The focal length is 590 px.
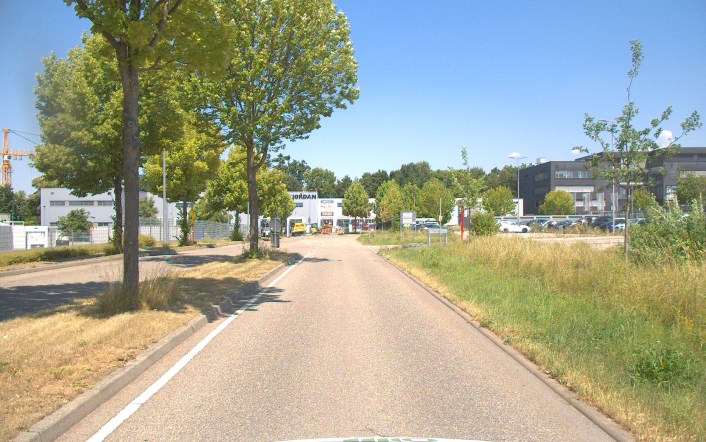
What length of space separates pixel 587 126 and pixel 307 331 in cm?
842

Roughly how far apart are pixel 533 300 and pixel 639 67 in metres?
5.73

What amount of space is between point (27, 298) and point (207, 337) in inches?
218

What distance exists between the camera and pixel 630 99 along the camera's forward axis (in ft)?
41.2

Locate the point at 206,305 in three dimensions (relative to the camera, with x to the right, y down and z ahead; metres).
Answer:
(-2.45, 1.34, 9.54)

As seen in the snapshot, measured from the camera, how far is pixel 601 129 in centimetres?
1275

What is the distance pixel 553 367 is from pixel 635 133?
8102 mm

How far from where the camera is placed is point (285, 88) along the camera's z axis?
20815mm

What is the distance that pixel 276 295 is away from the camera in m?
12.5

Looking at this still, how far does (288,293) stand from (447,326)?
495cm

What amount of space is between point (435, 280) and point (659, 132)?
5971 mm

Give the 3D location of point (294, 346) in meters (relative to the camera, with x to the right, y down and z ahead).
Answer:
(-0.79, 1.50, 7.24)

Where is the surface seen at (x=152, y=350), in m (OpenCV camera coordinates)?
(-2.26, 1.38, 6.47)

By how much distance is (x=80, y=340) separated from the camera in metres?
6.91

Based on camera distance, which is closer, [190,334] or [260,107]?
[190,334]

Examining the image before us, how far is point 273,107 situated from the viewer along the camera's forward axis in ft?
65.2

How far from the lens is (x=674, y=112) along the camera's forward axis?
1213 cm

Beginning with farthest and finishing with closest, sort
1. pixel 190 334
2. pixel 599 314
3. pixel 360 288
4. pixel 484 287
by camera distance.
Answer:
1. pixel 360 288
2. pixel 484 287
3. pixel 599 314
4. pixel 190 334

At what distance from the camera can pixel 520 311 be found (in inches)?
360

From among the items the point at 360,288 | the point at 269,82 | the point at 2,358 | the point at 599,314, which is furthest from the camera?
the point at 269,82

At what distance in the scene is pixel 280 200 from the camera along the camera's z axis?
7971 centimetres

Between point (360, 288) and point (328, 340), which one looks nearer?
point (328, 340)
